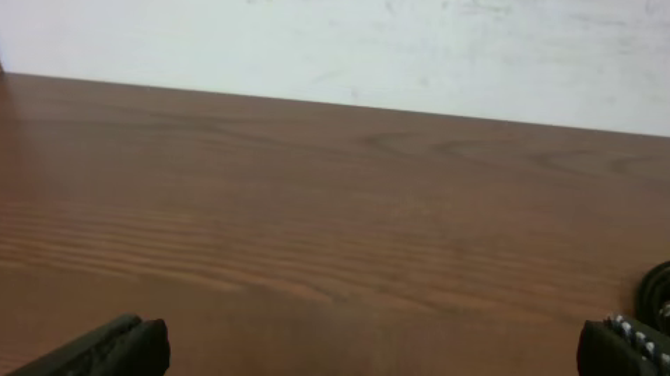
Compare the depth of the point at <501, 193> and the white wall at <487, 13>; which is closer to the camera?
point at <501, 193>
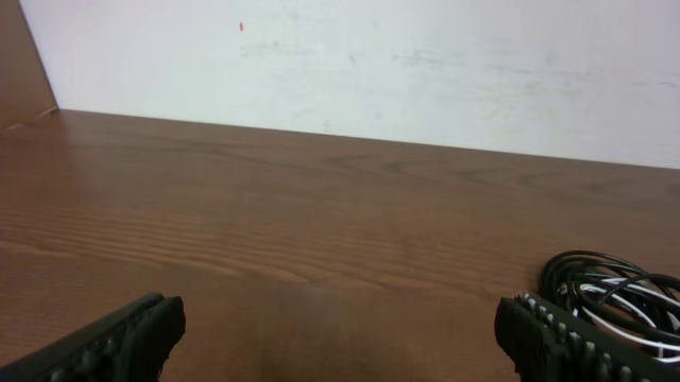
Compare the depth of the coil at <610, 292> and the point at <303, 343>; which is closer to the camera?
point at <303, 343>
